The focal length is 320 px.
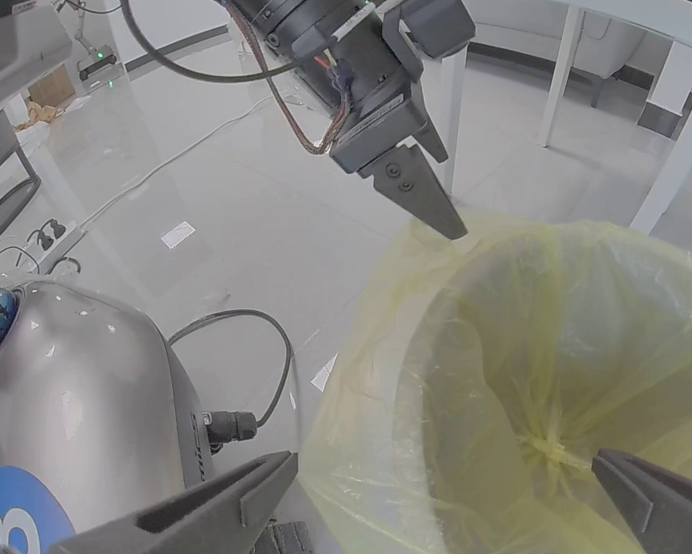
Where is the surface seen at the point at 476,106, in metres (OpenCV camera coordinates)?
(0.383, -0.555, 0.898)

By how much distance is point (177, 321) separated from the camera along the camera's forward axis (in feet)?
1.579

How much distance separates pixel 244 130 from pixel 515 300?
97.1 cm

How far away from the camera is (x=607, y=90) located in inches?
40.33

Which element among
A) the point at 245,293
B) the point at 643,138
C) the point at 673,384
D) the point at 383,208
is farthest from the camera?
the point at 643,138

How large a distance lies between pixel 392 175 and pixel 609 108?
134.1 cm

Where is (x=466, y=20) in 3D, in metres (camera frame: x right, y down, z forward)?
(0.051, -0.130, 0.128)

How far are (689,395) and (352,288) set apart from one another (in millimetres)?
408

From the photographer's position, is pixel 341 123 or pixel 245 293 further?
pixel 245 293

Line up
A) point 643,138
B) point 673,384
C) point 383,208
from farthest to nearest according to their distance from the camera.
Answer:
point 643,138 → point 383,208 → point 673,384

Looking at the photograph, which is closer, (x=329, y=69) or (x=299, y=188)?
(x=329, y=69)

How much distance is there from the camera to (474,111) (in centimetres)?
86.9

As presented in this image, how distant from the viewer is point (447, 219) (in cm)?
17.2

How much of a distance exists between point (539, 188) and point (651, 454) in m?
0.571

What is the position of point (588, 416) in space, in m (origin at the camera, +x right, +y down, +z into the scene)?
(0.215, 0.129, 0.219)

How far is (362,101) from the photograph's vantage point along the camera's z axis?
15.5 cm

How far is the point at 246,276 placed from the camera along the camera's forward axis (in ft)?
1.687

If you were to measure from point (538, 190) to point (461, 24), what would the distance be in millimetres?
557

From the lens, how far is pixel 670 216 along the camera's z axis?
0.463m

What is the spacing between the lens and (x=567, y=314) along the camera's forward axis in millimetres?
180

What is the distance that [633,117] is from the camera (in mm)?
823

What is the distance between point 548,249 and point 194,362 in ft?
1.445
